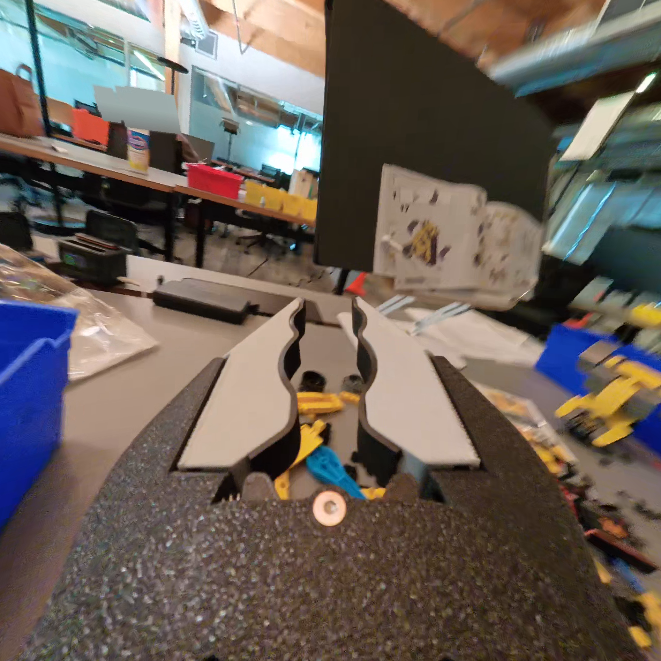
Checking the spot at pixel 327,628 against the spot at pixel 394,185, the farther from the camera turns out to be the spot at pixel 394,185.
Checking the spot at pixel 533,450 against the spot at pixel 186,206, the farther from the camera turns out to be the spot at pixel 186,206.
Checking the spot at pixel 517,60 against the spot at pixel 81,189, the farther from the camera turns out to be the spot at pixel 517,60.
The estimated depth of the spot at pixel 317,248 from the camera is 29.8 centimeters.
